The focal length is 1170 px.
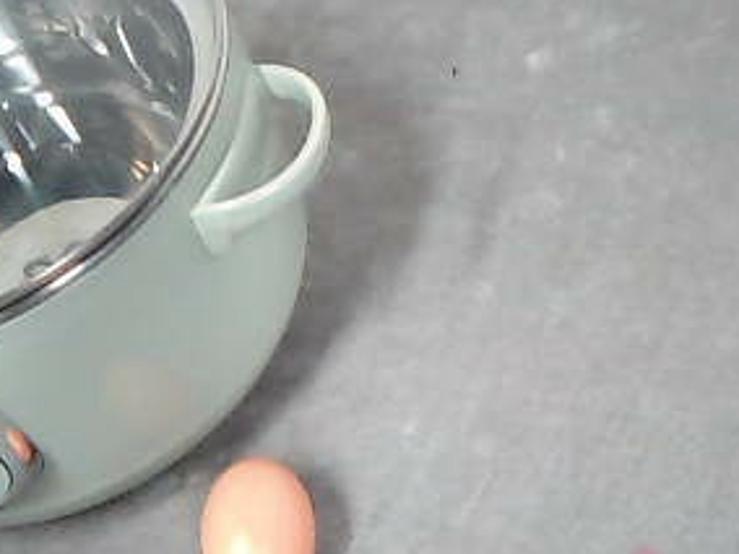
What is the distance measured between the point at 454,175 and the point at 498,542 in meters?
0.187

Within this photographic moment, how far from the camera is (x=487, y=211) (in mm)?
535

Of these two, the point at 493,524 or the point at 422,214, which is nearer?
the point at 493,524

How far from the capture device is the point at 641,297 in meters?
0.491

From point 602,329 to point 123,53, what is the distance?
9.01 inches

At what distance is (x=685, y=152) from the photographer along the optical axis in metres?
0.535

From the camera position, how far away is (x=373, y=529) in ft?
1.468

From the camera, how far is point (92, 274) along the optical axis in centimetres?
37.9

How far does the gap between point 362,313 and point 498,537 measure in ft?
0.407

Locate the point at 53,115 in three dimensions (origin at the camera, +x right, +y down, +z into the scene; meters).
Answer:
(-0.140, -0.071, 0.523)

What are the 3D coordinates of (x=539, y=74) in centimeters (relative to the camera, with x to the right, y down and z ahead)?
(8.1, -9.6, 58.1)

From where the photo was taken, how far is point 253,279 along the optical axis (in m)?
0.443

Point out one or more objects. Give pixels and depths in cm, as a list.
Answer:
- egg (258,529): 41.3 cm
- pot (22,347): 37.9 cm

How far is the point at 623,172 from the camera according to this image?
0.534 metres

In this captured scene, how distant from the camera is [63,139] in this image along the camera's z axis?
53.1 centimetres

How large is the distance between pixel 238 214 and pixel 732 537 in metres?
0.210

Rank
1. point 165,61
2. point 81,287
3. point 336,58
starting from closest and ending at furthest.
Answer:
point 81,287, point 165,61, point 336,58
